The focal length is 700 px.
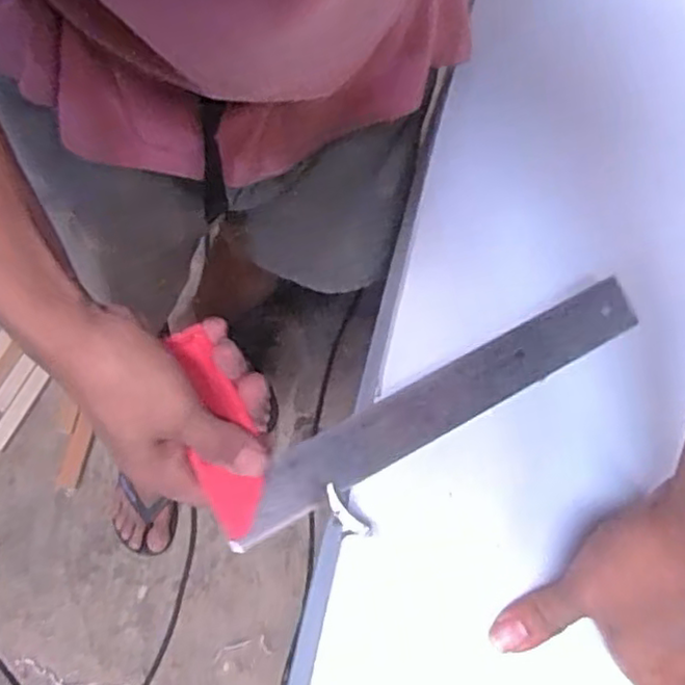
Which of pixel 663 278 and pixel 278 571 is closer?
pixel 663 278

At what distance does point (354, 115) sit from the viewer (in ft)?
1.726

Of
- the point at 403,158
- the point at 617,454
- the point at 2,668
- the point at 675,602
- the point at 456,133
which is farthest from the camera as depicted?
the point at 2,668

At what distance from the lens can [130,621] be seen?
1.046 meters

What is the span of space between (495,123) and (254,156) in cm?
19.7

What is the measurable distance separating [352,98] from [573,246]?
19.2cm

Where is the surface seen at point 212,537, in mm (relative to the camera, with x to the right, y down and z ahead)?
(-220, 328, 1146)

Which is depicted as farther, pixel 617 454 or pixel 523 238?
pixel 523 238

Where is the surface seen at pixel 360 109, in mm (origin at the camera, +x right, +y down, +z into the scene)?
(11, -171, 525)

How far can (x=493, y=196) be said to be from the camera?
0.533m

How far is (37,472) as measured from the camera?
43.74 inches

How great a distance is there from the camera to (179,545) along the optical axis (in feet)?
3.604

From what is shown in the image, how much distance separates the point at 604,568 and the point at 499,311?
0.188 meters

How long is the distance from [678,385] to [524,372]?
0.342 feet

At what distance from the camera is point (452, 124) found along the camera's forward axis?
1.793 feet

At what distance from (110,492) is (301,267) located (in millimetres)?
562

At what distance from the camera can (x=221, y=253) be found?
3.145 feet

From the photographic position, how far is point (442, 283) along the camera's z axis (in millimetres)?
493

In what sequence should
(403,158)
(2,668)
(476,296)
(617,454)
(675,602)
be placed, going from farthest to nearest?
(2,668) > (403,158) > (476,296) > (617,454) > (675,602)

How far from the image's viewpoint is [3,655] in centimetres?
101.4

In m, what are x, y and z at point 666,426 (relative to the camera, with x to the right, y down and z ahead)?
(0.202, 0.054, 0.464)

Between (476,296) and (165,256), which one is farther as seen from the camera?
(165,256)

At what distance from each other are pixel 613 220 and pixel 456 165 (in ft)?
0.411
